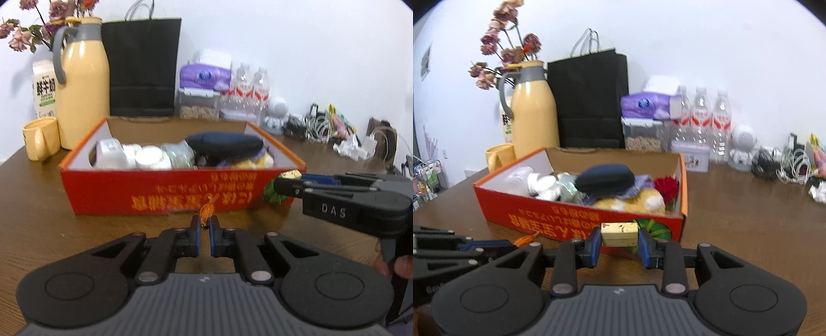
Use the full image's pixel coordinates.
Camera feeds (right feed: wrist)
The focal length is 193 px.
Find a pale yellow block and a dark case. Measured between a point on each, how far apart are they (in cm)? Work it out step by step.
Pale yellow block: pixel (618, 234), depth ~ 13.8 cm
Dark case: pixel (605, 178), depth ~ 21.9 cm
Difference in the image plane ~ 4.8 cm
Depth difference = 21.9 - 13.8 = 8.1 cm
Straight-line distance = sqrt(difference in the image plane**2 + depth difference**2) = sqrt(4.8**2 + 8.1**2) = 9.4 cm
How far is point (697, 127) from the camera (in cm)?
51.0
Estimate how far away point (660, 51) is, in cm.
48.3
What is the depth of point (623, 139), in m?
0.539
